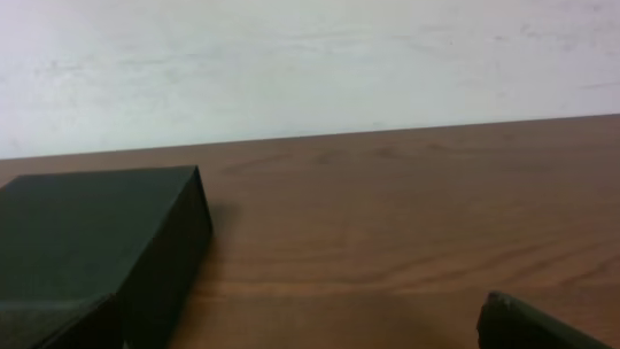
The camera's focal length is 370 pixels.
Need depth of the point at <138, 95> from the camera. 23.8 in
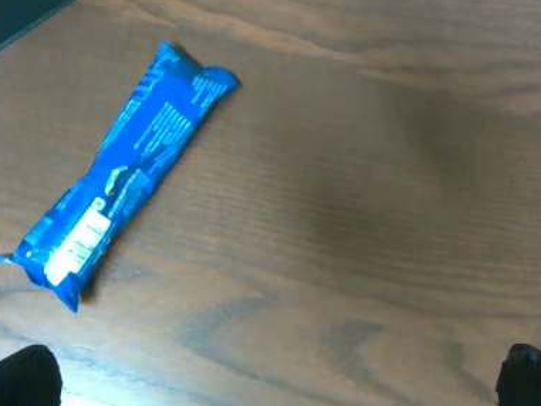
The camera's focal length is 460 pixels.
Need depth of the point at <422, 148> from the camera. 13.4 in
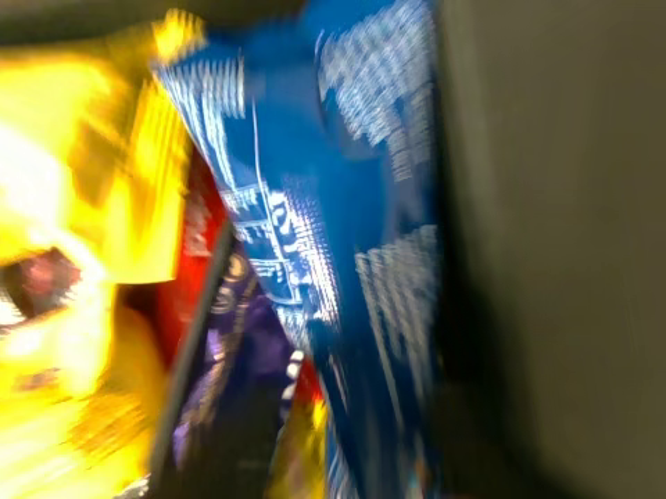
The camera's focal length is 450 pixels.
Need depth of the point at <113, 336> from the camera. 4.9 in
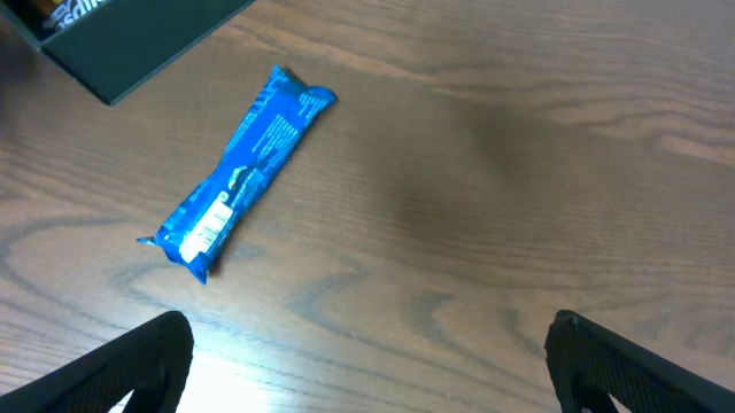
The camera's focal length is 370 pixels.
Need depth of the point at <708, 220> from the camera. 13.5 in
